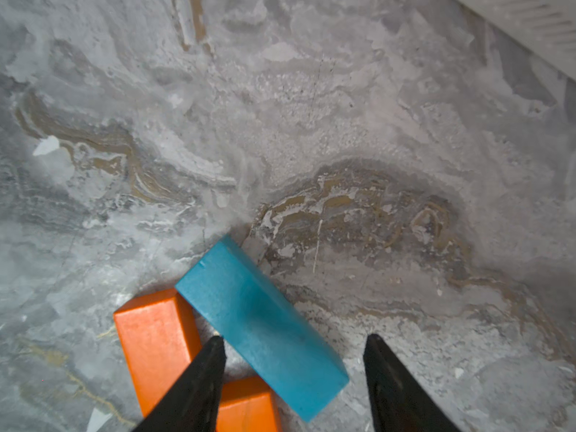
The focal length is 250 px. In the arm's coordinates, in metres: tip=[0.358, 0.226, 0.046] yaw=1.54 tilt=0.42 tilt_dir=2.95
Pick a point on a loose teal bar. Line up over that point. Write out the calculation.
Loose teal bar: pixel (260, 323)
Going straight down, the gripper lands at: (295, 322)
Error right in the picture ≈ -0.016 m
Error up in the picture ≈ 0.001 m
Picture right, in the arm's axes = (cos(yaw), sin(yaw)) = (cos(1.54), sin(1.54)) = (0.031, 1.000)
Picture up, in the arm's axes = (-sin(yaw), cos(yaw)) = (-1.000, 0.031)
Move = error right × picture right + error up × picture up = -0.016 × (0.031, 1.000) + 0.001 × (-1.000, 0.031) = (-0.001, -0.016) m
New position = tip + move = (0.358, 0.226) + (-0.001, -0.016) = (0.357, 0.210) m
Length of the move = √((-0.001)² + (-0.016)²) = 0.016 m
Lined up before moving (within 0.02 m)? 0.016 < 0.02, so yes
